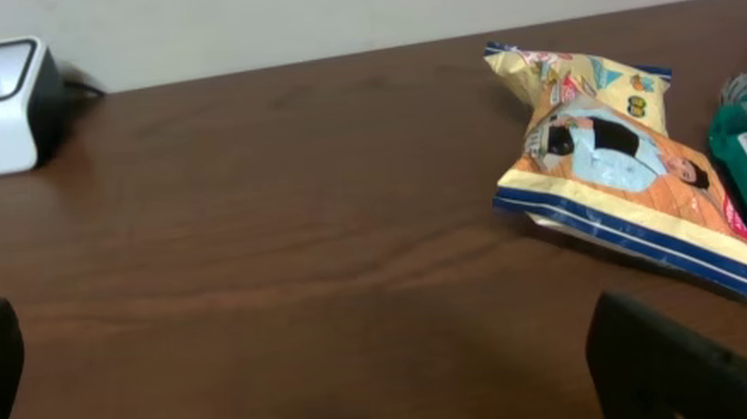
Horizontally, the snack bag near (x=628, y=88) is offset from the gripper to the right.
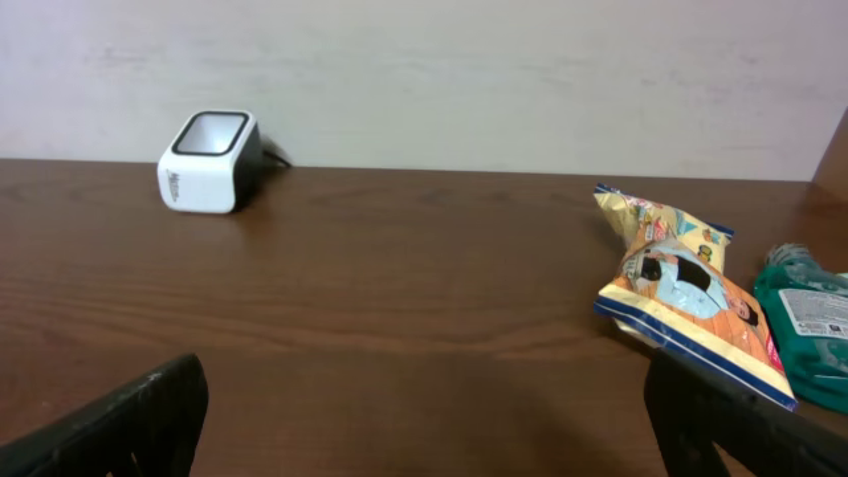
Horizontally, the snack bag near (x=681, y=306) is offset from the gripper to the right.
